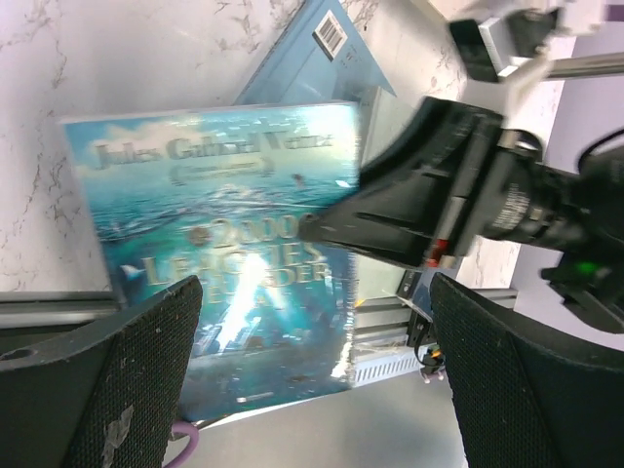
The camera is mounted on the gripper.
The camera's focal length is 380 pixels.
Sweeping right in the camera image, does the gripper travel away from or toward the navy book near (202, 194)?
away from
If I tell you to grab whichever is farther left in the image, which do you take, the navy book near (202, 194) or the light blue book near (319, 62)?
the navy book
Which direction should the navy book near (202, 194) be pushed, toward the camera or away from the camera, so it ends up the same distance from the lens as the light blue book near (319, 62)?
away from the camera
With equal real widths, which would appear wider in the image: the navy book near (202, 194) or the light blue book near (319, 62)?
the navy book
